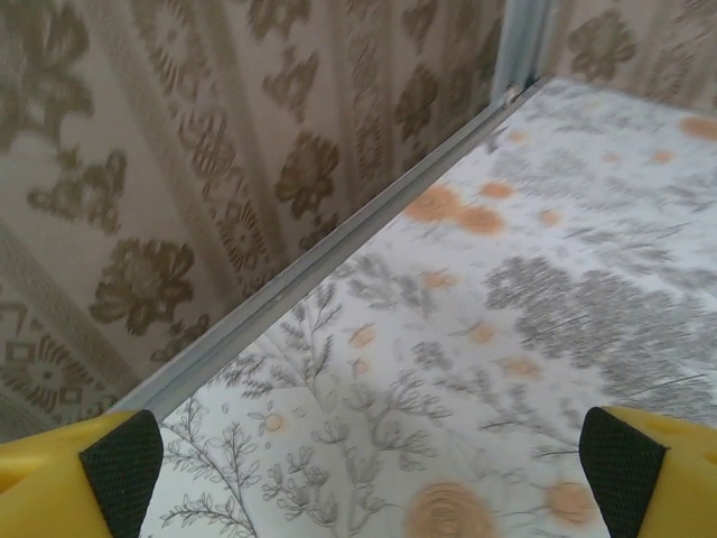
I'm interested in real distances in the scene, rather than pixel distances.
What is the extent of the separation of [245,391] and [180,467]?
0.155 feet

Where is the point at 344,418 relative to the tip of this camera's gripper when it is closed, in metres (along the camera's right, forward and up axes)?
(-0.011, 0.131, -0.042)

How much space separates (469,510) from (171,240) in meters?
0.218

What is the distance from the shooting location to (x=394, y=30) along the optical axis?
0.334 metres

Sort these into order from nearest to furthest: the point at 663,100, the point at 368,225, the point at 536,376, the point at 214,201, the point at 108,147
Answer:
the point at 108,147 < the point at 536,376 < the point at 214,201 < the point at 368,225 < the point at 663,100

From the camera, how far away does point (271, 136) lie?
0.287 meters

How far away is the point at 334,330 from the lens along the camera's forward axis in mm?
261

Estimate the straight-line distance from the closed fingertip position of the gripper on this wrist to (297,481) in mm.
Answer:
133

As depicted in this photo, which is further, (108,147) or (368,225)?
(368,225)

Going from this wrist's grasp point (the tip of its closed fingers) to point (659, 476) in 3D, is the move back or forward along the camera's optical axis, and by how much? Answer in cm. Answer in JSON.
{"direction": "back", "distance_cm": 2.4}

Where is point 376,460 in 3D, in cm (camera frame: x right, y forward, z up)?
(0.7, 21.0, -9.2)

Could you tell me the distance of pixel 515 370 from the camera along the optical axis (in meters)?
0.237

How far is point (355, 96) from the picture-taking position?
334 mm

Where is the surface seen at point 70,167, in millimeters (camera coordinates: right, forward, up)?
(-136, 201, 48)

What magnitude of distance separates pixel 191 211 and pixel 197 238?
2.0 cm

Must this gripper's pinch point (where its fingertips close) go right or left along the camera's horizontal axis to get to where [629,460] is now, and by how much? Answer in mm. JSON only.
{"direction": "right", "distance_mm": 46}

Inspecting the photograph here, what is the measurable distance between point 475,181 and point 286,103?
0.524ft

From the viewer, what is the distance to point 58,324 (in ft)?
0.763

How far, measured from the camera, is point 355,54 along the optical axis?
12.29 inches

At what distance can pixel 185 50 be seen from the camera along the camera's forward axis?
21.8 cm

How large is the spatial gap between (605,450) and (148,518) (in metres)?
0.200

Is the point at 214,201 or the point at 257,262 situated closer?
the point at 214,201

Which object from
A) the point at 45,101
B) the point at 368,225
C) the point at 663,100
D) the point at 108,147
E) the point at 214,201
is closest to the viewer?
the point at 45,101

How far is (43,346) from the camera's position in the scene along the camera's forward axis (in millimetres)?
232

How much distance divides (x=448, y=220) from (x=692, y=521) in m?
0.268

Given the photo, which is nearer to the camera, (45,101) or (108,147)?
(45,101)

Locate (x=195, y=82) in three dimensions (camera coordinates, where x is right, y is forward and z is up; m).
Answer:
(-0.088, 0.229, 0.099)
